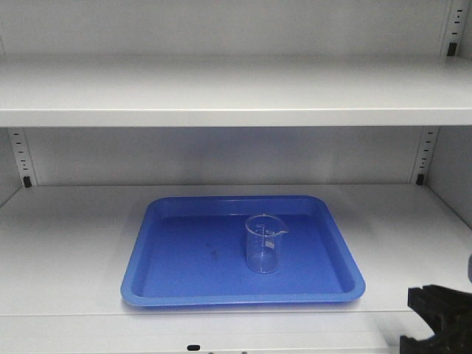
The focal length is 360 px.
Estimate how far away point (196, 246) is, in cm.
61.0
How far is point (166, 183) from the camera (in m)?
0.813
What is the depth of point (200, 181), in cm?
82.0
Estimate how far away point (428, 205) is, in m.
0.737
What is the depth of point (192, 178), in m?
0.816
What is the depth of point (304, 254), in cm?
59.5
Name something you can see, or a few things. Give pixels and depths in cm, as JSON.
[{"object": "clear glass beaker", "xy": [262, 251], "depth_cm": 58.6}, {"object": "blue plastic tray", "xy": [185, 252], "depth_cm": 59.7}]
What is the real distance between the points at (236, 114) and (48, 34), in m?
0.504
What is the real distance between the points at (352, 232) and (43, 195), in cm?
63.1
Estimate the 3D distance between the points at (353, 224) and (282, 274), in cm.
20.6
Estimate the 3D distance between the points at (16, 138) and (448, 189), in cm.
88.6
